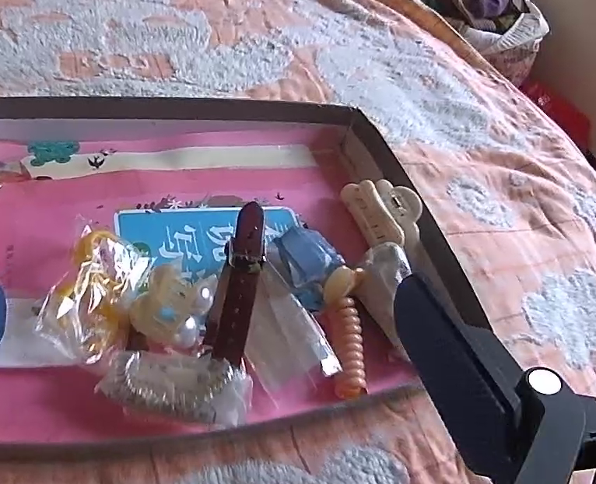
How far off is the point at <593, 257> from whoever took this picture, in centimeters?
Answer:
Maybe 42.9 centimeters.
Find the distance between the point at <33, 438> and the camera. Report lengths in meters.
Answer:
Roughly 0.186 meters from the viewpoint.
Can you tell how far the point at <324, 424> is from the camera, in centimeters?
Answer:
Approximately 25.5 centimeters.
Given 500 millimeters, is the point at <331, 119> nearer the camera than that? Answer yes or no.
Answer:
yes
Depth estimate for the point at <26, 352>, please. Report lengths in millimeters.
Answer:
201 millimeters, roughly.
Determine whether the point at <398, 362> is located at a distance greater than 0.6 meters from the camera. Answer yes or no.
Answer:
no
